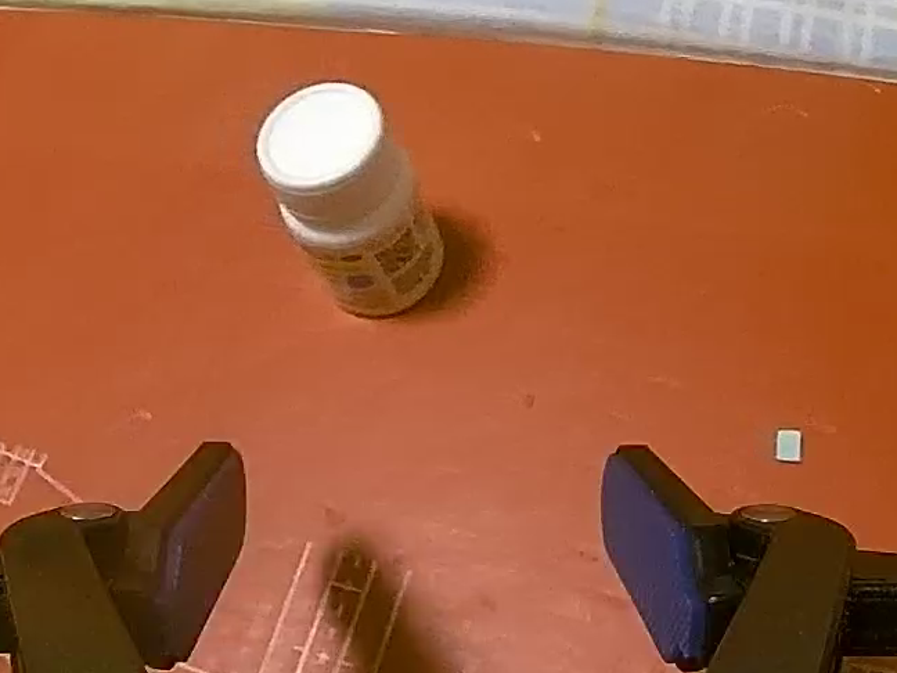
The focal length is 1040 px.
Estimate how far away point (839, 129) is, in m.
0.215
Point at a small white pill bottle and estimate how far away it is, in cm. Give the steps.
Location: (345, 189)
Edge pixels: (288, 232), (412, 170)
Size in the image = sqrt((412 - 288)^2 + (232 - 170)^2) = 139 px
Real size: about 2.6 cm
Depth = focal length * real size / size in the image = 1040 * 2.6 / 139 = 19.5 cm
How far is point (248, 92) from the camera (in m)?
0.262
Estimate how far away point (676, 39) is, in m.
0.237
